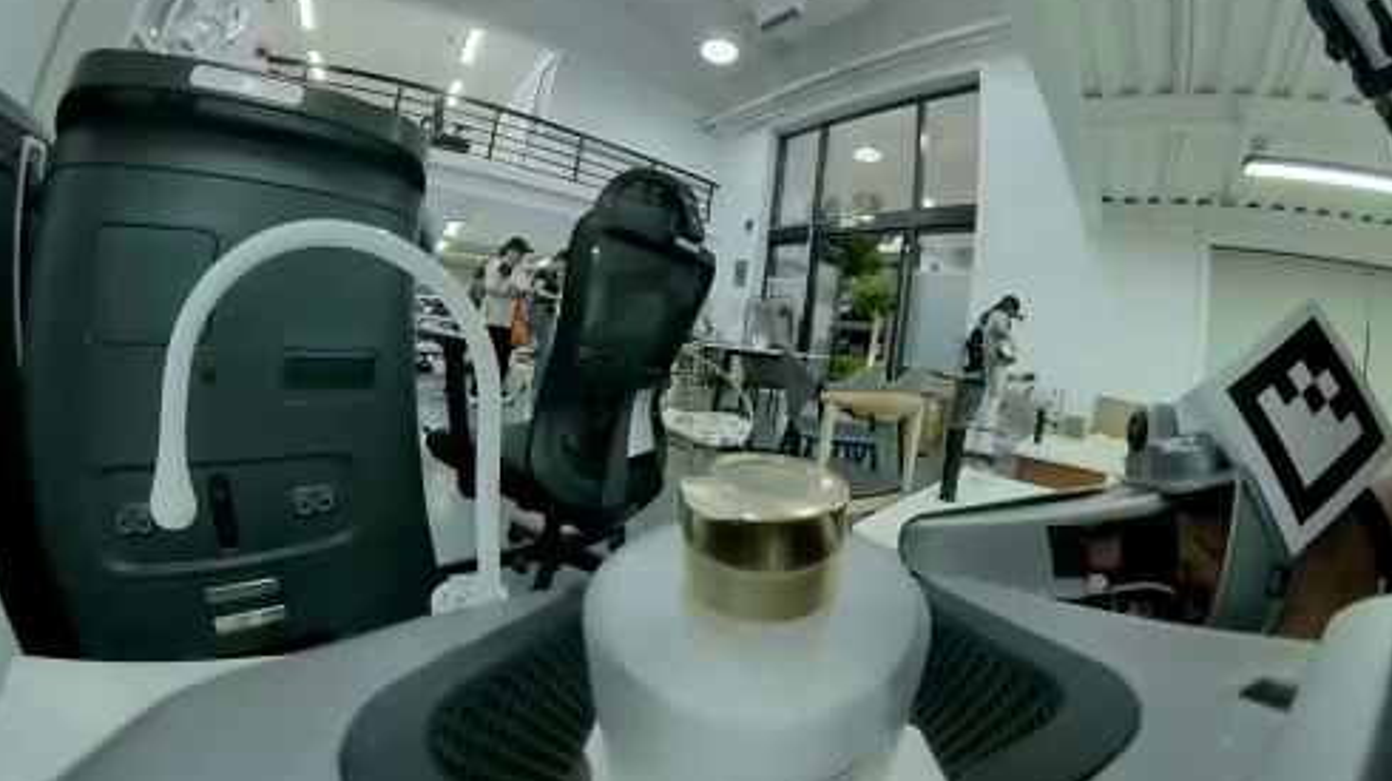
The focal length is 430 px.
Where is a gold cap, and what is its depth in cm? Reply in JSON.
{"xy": [765, 523], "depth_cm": 6.0}
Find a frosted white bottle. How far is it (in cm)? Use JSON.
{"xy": [757, 648], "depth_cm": 6.3}
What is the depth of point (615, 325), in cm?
88.6
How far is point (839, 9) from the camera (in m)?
4.26
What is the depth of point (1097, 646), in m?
0.05
